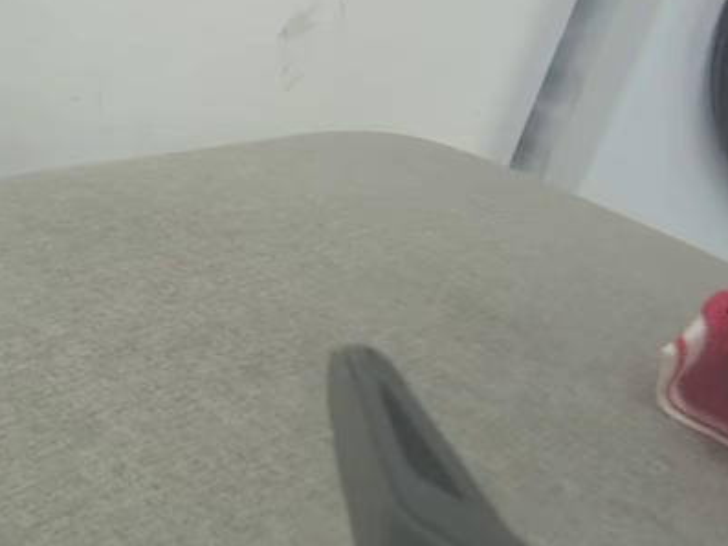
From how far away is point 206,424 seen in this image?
25.0cm

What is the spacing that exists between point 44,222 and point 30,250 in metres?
0.03

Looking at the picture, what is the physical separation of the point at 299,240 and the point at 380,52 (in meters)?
0.57

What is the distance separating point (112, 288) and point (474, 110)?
0.90m

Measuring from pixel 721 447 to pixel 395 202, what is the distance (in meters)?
0.21

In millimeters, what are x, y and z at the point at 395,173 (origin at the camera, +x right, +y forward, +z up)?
(17, 547, 60)

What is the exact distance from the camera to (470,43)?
1066 mm

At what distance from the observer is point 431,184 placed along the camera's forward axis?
54.0cm

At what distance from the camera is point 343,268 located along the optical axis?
1.252 feet

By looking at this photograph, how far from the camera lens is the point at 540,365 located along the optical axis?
13.77 inches

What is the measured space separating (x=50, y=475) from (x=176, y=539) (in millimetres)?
36

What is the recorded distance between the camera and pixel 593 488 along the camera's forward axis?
0.28 meters

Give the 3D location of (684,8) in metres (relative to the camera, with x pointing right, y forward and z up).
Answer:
(0.374, 1.169, 0.317)

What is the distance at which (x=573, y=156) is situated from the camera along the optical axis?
1290 millimetres

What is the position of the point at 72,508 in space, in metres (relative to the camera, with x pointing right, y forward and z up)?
(-0.069, 0.204, -0.056)

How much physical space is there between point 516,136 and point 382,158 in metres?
0.75

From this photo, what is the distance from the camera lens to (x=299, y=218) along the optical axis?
1.407ft

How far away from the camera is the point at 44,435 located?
0.23 metres
